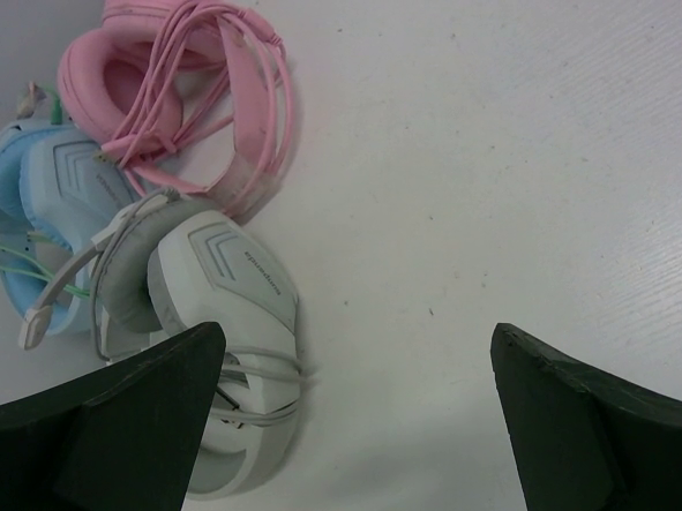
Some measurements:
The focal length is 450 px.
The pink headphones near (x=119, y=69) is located 381 millimetres from the end effector's fingertips.
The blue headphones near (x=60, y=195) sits 356 millimetres from the gripper's fingertips.
